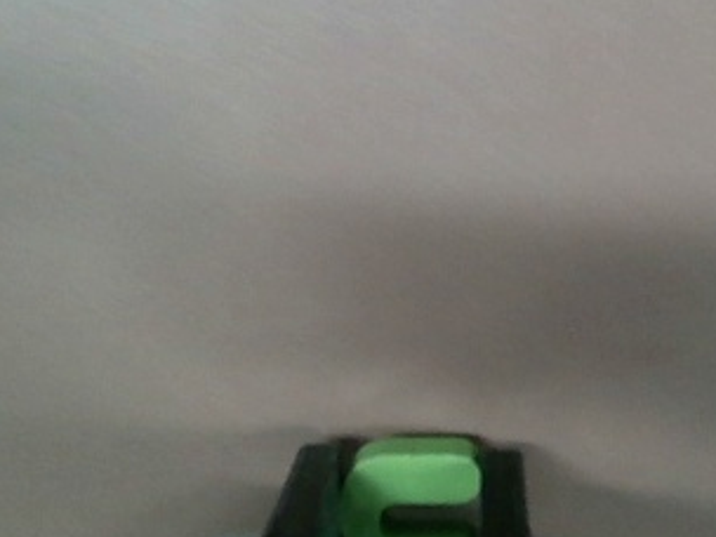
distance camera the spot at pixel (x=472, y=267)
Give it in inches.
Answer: I'd say 6.4 inches.
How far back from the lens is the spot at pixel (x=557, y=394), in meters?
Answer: It's roughly 0.164 meters from the lens.
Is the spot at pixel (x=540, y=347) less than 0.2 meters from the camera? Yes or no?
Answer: yes
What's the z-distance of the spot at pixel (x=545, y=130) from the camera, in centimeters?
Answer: It's 15.5 centimeters away.
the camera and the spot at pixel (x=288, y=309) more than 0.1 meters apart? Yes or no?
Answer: yes
